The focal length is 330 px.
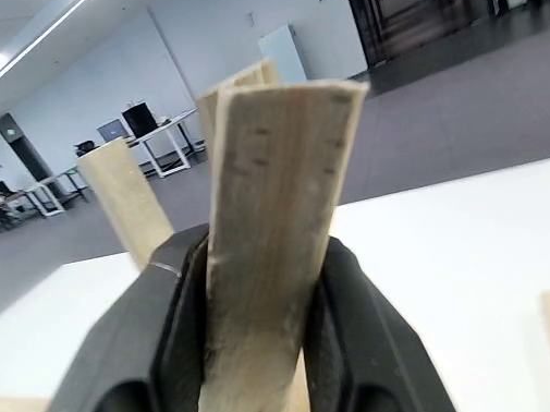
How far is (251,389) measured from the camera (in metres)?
0.080

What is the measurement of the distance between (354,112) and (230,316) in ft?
0.160

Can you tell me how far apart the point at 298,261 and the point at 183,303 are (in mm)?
24

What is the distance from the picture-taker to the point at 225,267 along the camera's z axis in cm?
6.7

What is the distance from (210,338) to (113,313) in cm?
2.3

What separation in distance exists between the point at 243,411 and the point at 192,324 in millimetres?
33

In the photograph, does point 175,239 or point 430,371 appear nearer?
point 430,371

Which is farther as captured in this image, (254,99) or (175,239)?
(175,239)

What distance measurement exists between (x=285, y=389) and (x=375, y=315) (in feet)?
0.116

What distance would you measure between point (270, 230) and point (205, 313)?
26mm

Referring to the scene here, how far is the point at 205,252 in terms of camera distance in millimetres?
77

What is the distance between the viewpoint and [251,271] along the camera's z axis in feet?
0.223

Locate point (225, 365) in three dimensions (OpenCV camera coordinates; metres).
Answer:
(-0.012, 0.037, 0.076)

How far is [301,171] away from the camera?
0.207 ft

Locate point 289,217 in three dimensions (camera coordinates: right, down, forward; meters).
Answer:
(0.003, 0.002, 0.065)

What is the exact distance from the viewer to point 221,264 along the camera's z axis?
67mm

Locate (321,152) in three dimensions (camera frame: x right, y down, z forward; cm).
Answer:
(0.9, -1.0, 6.3)

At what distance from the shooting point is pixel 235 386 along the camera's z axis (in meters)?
0.079

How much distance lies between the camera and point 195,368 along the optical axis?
0.229 ft

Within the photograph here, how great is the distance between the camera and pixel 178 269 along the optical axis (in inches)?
2.72
